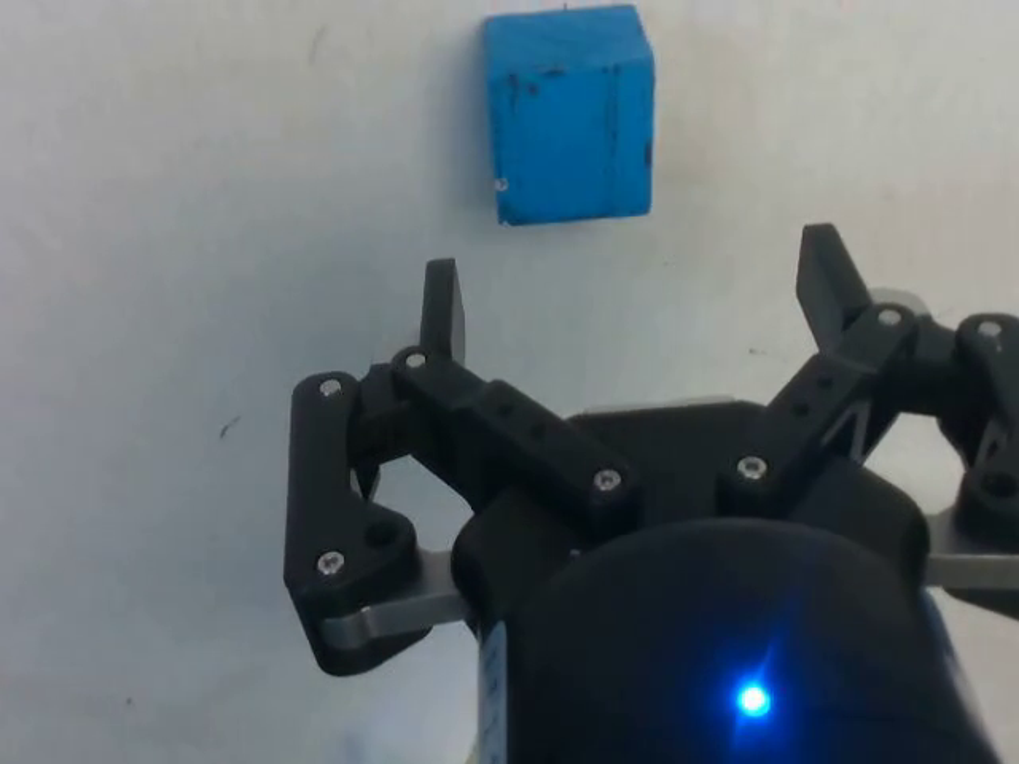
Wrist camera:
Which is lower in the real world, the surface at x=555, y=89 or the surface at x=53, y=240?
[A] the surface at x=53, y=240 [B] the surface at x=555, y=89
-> [A] the surface at x=53, y=240
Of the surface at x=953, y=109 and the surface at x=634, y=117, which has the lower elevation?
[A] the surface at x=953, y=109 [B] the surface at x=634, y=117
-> [A] the surface at x=953, y=109
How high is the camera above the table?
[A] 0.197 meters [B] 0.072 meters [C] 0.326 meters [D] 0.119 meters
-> [C] 0.326 meters
